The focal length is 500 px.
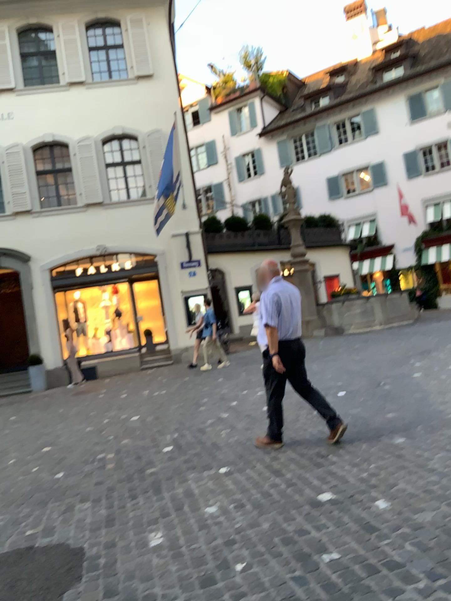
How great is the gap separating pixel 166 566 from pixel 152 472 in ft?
4.90

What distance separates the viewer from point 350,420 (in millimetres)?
4555

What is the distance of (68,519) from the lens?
3512mm

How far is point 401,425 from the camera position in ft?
14.0

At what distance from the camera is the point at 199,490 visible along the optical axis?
3.60m

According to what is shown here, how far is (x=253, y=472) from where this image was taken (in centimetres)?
378

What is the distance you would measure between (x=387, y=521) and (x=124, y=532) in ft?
5.22

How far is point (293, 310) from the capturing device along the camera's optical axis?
4348mm

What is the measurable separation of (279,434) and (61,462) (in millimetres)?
2136

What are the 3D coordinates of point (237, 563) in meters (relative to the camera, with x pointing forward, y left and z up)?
(2.60, -0.07, -1.39)

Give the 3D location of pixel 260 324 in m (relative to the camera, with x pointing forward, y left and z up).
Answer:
(4.36, -0.31, -0.26)

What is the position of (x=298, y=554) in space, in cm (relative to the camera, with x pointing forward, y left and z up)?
(259, -38, -134)

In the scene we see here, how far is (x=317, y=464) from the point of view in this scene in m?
3.73

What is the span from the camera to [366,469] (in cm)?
350

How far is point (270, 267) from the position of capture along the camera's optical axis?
14.5 ft
